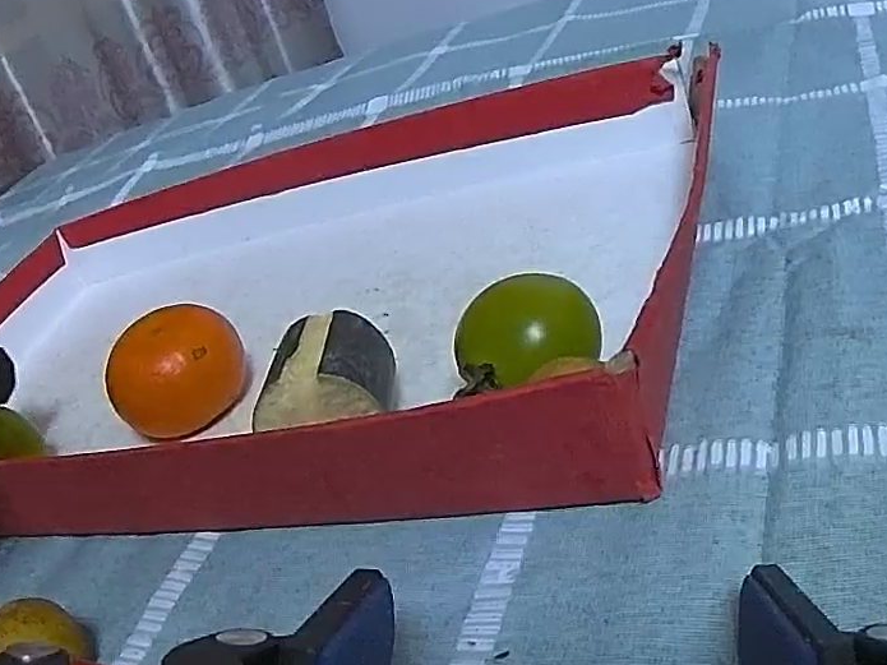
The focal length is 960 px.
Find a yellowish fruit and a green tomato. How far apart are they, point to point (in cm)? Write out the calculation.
Yellowish fruit: at (36, 619), depth ≈ 19.5 cm
Green tomato: at (525, 321), depth ≈ 22.1 cm
Difference in the image plane ≈ 13.5 cm
Depth difference = 22.1 − 19.5 = 2.6 cm
Distance = √(difference in the image plane² + depth difference²) = √(13.5² + 2.6²) = 13.7 cm
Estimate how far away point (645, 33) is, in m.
0.499
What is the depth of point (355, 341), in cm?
24.0
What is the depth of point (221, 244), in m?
0.406
